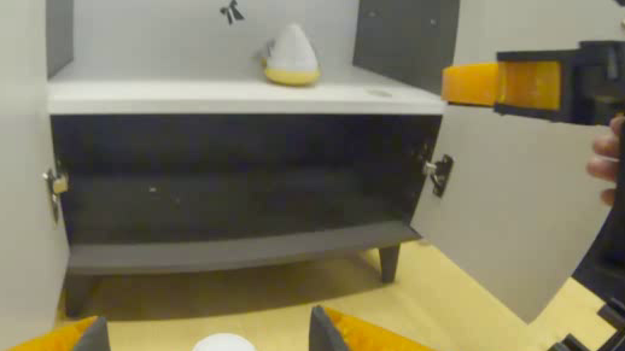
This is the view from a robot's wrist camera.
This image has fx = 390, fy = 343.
- distant one of the spot at column 425, row 6, the spot at column 16, row 309: The spot at column 425, row 6.
- nearer of the spot at column 302, row 66 and the spot at column 495, row 322: The spot at column 302, row 66.
- depth of the spot at column 453, row 251: 46 centimetres.
